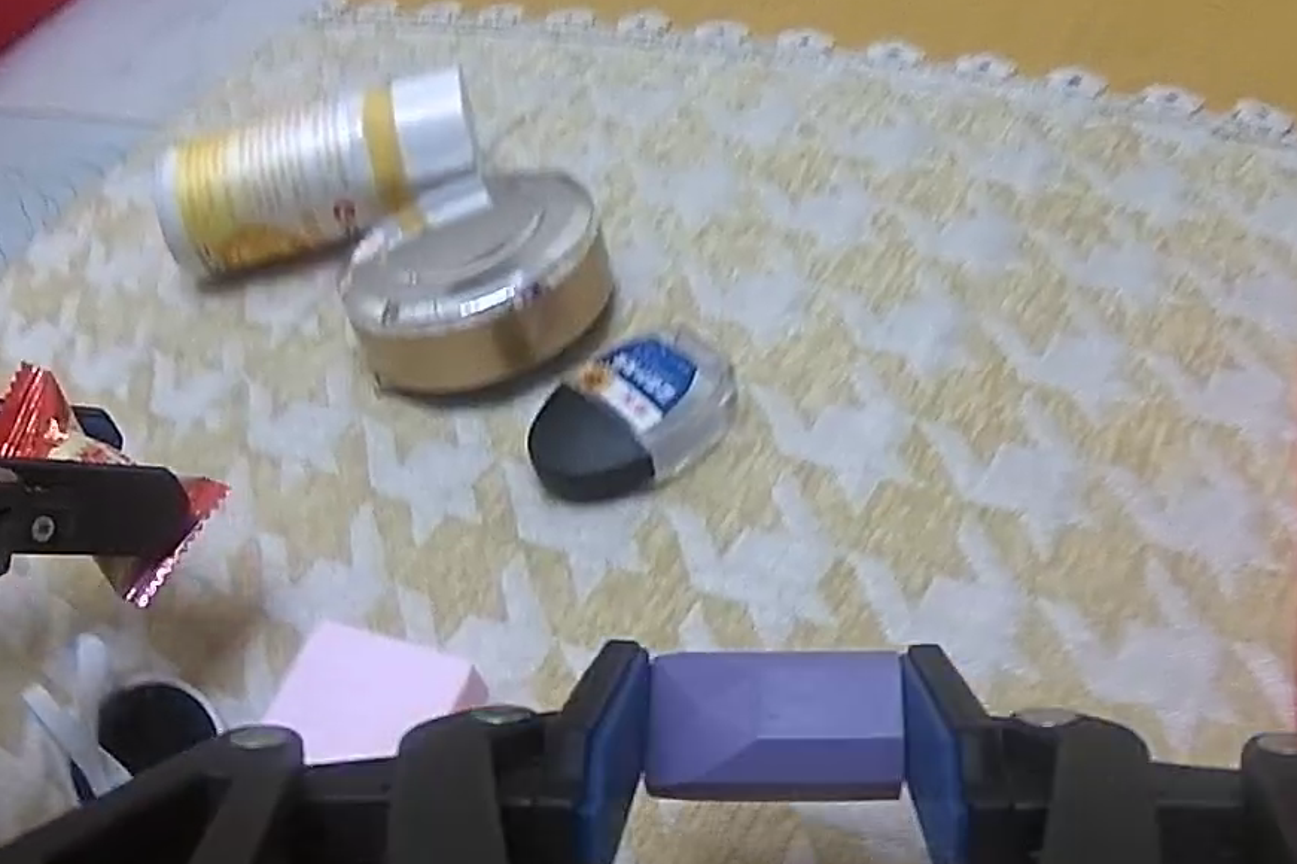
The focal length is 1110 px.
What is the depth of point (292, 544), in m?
0.26
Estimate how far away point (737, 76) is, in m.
0.40
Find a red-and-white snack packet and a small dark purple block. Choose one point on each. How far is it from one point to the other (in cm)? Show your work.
Red-and-white snack packet: at (36, 411), depth ≈ 19.0 cm
Small dark purple block: at (739, 721), depth ≈ 13.2 cm
Offset in the image plane ≈ 15.1 cm
Depth offset = 19.0 - 13.2 = 5.8 cm
Distance = √(offset in the image plane² + depth offset²) = √(15.1² + 5.8²) = 16.2 cm
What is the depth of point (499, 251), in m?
0.29
